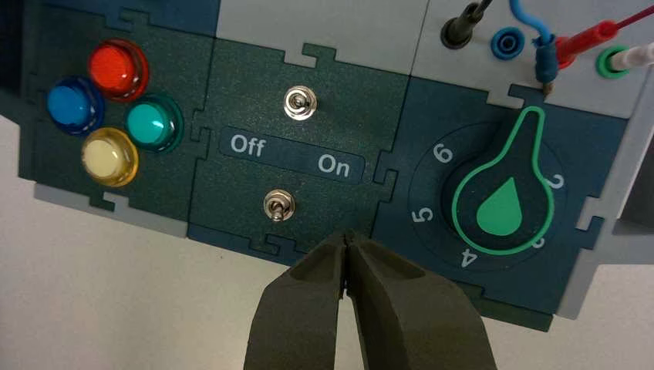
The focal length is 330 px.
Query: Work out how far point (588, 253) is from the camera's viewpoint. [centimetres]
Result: ~15.6 cm
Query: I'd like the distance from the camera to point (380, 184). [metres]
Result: ~0.166 m
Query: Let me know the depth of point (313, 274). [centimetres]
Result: ~9.1 cm
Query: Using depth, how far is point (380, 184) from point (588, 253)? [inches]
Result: ~4.1 in
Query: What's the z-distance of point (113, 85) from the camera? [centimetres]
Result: ~17.1 cm
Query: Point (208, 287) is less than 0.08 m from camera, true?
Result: no
